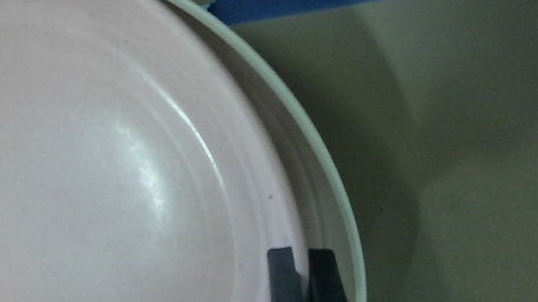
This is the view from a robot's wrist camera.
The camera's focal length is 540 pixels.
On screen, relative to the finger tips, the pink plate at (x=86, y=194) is higher.
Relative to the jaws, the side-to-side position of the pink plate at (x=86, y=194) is 6.8 centimetres left.
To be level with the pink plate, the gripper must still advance 1.9 centimetres.
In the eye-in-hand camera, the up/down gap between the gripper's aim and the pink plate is 2.1 centimetres up.
